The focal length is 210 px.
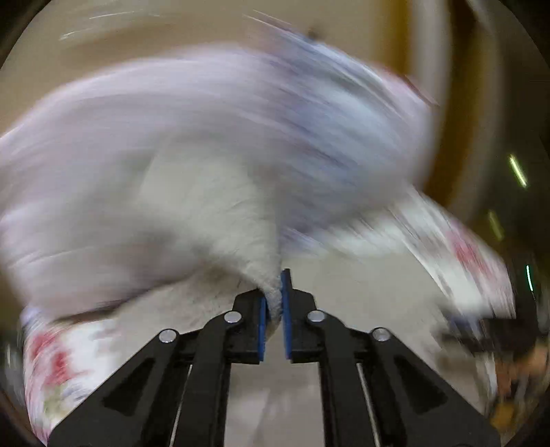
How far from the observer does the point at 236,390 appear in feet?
0.558

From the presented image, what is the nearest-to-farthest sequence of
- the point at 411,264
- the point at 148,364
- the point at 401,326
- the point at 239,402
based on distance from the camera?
the point at 148,364 → the point at 239,402 → the point at 401,326 → the point at 411,264

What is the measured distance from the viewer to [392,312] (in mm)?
255

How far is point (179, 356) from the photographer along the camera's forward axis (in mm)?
60

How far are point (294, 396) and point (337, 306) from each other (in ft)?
0.453

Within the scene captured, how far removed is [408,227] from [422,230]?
0.044 m

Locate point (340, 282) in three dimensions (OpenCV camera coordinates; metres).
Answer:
(0.102, 0.081, 0.303)

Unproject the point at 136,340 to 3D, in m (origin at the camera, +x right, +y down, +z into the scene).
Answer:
(-0.181, 0.148, 0.209)

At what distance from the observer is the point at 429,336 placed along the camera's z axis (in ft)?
0.707

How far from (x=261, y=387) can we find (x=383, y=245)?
327 mm

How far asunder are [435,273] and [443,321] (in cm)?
10.9

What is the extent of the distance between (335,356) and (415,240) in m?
0.434

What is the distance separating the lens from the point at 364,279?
0.308 m

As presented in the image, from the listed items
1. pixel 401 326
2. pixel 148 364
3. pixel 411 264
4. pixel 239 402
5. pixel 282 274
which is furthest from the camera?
pixel 411 264

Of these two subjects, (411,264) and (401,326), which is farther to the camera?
(411,264)

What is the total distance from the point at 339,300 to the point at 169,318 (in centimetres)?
23.6

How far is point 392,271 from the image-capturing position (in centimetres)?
32.0

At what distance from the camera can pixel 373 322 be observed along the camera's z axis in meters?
0.245

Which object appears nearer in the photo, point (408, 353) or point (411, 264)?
point (408, 353)

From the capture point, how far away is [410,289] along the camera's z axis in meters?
0.288

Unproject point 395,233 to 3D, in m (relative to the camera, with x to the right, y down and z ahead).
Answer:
(0.257, 0.010, 0.395)

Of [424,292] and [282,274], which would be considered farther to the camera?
[424,292]

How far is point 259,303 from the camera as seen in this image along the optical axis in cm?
9.0
